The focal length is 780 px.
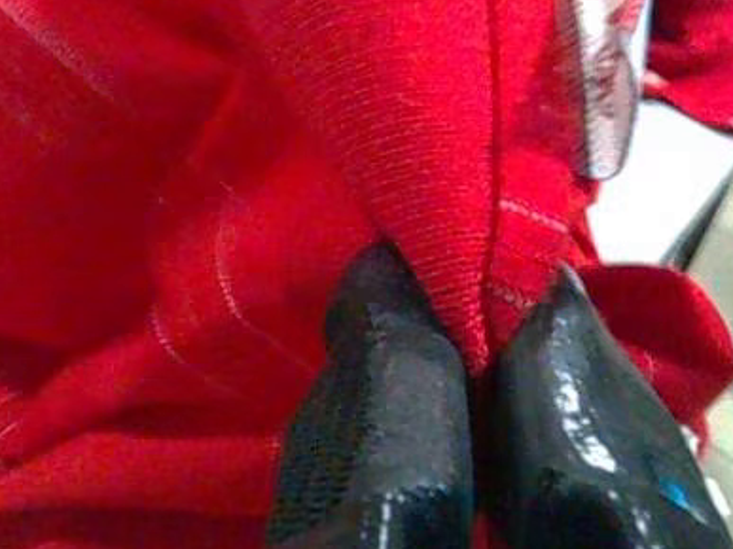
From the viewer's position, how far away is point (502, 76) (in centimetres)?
7.8

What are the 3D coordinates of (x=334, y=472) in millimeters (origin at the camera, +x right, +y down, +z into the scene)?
(-2, 15, 61)

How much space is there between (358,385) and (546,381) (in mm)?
16

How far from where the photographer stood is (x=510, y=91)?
78 mm

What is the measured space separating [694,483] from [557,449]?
0.039ft

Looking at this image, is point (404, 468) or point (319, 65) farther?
point (319, 65)

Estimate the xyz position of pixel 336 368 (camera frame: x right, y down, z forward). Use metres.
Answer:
(-0.003, 0.008, 0.069)

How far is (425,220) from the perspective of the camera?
75 mm

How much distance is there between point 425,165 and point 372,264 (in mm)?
11

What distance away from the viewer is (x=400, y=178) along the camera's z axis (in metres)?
0.08

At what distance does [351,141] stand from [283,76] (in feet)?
0.05

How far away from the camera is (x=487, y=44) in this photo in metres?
0.08

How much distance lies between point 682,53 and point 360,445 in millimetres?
427

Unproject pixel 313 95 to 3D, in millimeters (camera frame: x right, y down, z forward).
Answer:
(-6, -20, 84)

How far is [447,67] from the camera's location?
0.251 feet

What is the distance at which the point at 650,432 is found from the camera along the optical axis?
0.07 metres

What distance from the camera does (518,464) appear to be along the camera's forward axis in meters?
0.07

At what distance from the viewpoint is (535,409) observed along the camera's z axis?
66 mm
